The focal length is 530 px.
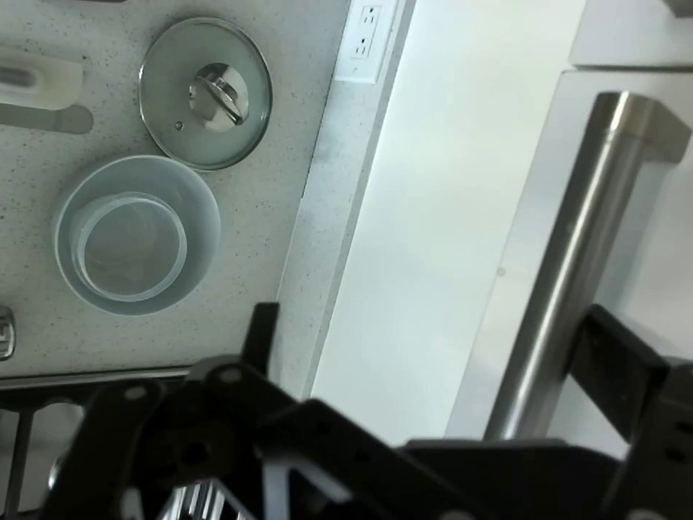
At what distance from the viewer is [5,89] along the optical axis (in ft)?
1.557

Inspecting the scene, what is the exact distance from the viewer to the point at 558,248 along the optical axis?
147mm

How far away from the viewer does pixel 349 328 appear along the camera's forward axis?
69.8 centimetres

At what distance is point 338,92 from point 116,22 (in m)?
0.290

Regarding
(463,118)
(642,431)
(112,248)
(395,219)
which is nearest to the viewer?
(642,431)

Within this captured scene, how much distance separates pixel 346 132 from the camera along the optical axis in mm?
702

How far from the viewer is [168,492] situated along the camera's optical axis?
110 mm

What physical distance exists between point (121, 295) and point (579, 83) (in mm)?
490

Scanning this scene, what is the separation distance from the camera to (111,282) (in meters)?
0.538

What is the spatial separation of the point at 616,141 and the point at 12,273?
0.572 metres

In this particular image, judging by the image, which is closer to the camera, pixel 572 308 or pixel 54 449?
pixel 572 308

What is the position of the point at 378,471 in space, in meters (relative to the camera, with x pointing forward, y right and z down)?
(0.079, 0.005, 0.032)

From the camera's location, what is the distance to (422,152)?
63.5 centimetres

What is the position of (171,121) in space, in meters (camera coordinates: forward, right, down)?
(0.585, -0.196, -0.155)

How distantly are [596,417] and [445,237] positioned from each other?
0.451 metres

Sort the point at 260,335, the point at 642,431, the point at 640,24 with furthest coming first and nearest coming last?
the point at 640,24, the point at 260,335, the point at 642,431

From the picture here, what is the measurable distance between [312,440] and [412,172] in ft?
1.899

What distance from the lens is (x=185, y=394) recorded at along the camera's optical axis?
0.112 m

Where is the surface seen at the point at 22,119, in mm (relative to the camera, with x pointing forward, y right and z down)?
(497, -312, -136)

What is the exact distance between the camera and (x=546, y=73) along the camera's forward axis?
1.785ft

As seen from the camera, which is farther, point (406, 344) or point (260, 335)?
point (406, 344)

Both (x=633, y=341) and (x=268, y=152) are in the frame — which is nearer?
(x=633, y=341)

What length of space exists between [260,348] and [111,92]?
1.683ft
